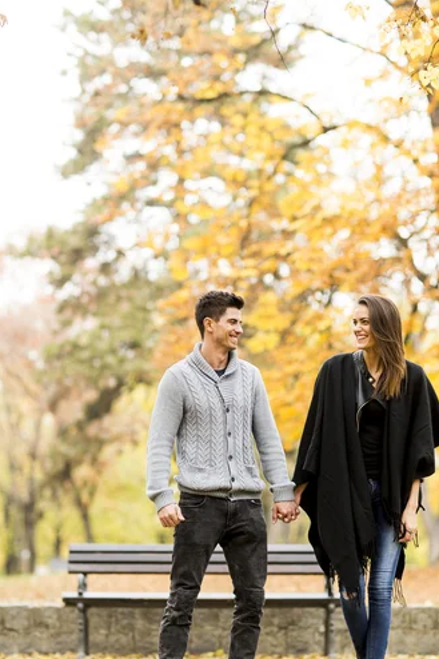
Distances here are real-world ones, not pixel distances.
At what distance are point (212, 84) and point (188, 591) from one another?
17.7 m

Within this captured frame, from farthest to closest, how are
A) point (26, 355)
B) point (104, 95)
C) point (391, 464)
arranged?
point (26, 355) → point (104, 95) → point (391, 464)

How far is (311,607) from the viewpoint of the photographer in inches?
668

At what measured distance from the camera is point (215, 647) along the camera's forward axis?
1732 centimetres

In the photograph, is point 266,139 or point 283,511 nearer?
point 283,511

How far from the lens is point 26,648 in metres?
17.5

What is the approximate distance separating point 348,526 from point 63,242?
32.3 meters

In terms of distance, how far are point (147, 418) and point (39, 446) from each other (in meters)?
10.8

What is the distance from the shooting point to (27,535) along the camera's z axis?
225 ft

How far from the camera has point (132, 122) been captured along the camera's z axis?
2928 centimetres

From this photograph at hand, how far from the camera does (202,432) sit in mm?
11232

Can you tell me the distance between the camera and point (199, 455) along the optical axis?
1117 centimetres

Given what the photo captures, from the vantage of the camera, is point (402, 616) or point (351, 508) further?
point (402, 616)

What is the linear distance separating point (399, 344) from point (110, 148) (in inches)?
836

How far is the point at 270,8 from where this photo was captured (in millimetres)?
22424

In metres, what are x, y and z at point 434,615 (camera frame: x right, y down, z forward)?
(1.73, 2.30, 17.22)

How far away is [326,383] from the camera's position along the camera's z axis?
10936 millimetres

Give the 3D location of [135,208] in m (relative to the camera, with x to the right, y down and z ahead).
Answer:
(-1.48, -2.12, 37.63)

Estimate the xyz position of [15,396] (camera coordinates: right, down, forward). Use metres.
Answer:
(-6.49, 2.14, 68.11)

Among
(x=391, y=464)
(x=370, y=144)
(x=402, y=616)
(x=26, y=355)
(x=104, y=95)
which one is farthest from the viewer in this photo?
(x=26, y=355)

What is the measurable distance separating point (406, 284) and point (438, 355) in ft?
4.98

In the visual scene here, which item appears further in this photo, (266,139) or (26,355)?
(26,355)

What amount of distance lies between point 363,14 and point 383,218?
1184 centimetres
